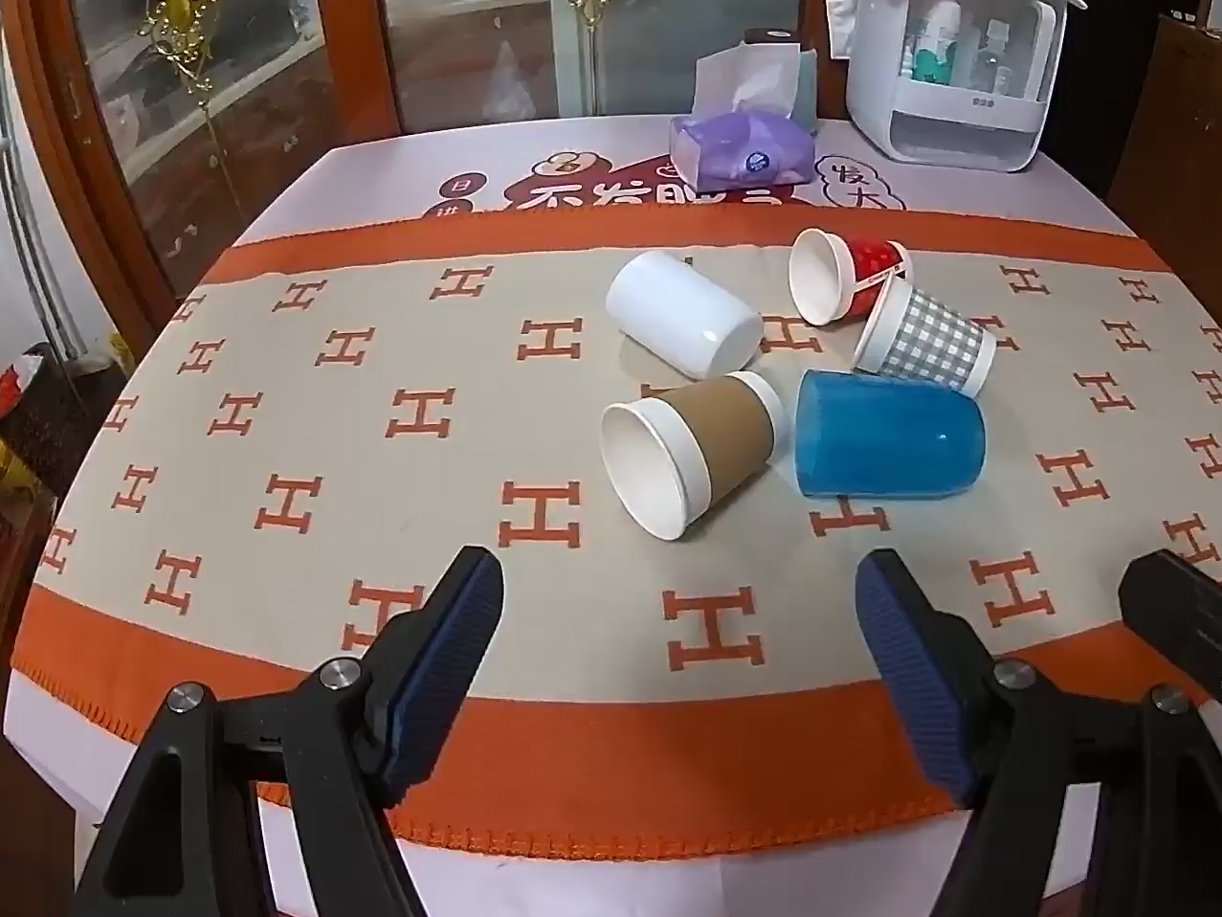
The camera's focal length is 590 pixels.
If the white cup at (x=683, y=314) is to end up where the blue translucent cup at (x=889, y=448) is now, must it go left or right in the camera view? Answer: right
Drawing a vertical line through the purple tissue pack at (x=741, y=151), how many of the grey checked cup at (x=927, y=343) and the purple tissue pack at (x=741, y=151) lie strictly to its left in the picture: none or one? Answer: none
Scanning the photo bottom row first and moving up, which gets encountered earlier, the purple tissue pack at (x=741, y=151) or the blue translucent cup at (x=889, y=448)? Answer: the blue translucent cup
After rotating the image 180 degrees, would the purple tissue pack at (x=741, y=151) be shown lower than the blue translucent cup at (x=889, y=448)? Answer: yes
After a quarter turn clockwise, is the purple tissue pack at (x=741, y=151) above or below the grey checked cup at (x=927, y=343)? Answer: above
If I drag the blue translucent cup at (x=889, y=448) straight away from the white cup at (x=683, y=314), which way does it move in the image, left or right? Answer: right
